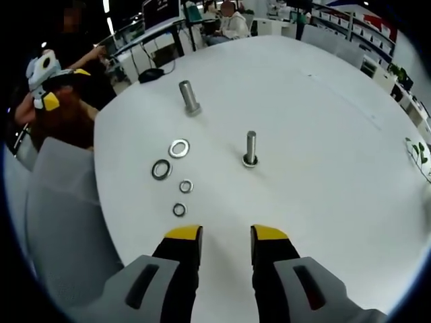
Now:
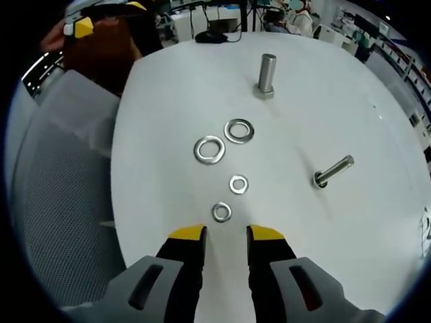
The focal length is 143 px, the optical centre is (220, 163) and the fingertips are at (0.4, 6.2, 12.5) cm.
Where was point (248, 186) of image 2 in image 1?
[193, 185]
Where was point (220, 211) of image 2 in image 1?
[178, 209]
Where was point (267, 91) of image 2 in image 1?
[195, 109]
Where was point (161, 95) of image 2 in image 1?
[121, 141]
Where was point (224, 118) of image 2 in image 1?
[167, 143]
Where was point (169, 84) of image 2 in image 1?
[125, 129]
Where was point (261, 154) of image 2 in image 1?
[198, 159]
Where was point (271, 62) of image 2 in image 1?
[187, 87]
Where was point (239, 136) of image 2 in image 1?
[180, 152]
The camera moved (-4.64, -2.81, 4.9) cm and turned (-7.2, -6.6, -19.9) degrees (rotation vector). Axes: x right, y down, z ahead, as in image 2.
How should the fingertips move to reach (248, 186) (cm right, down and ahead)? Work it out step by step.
In image 1: (193, 185)
Lens distortion: small
Corrected for the turn = (193, 185) rotated by (7.2, 6.6, 19.9) degrees = (207, 160)
Shift in x = 207 − 248 = -41 px
Pixels from centre = 207 − 220 = -13 px
Depth = (focal length × move right − pixels from centre × move ahead) / shift = (143 × (-4.64) − (-13) × 4.9) / (-41) = (-663.52 − (-63.7)) / (-41) = -599.82 / (-41) = 14.6 cm
Right of the camera = (x − centre x) × depth / focal length = (248 − 220) × 14.6 / 143 = 2.9 cm
Down from the camera = (y − centre y) × depth / focal length = (186 − 163) × 14.6 / 143 = 2.3 cm
Offset = (right, down, depth) − fingertips = (2.9, 2.3, 14.6) − (0.4, 6.2, 12.5) = (2.5, -3.9, 2.1) cm
Would the fingertips close on that exact spot? no
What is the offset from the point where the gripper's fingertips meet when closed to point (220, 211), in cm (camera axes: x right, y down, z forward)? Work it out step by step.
In image 1: (178, 209)
Lens distortion: small
Corrected for the turn = (178, 209) rotated by (7.2, 6.6, 19.9) degrees = (187, 176)
Shift in y = 176 − 211 = -35 px
Pixels from centre = 176 − 163 = 13 px
Depth = (focal length × move down − pixels from centre × move ahead) / shift = (143 × (-2.81) − 13 × 4.9) / (-35) = (-401.83 − 63.7) / (-35) = -465.53 / (-35) = 13.3 cm
Right of the camera ≈ 0.0 cm
Down from the camera ≈ 4.7 cm
Offset = (right, down, depth) − fingertips = (0.0, 4.7, 13.3) − (0.4, 6.2, 12.5) = (-0.4, -1.5, 0.8) cm
Would the fingertips close on that exact spot? maybe
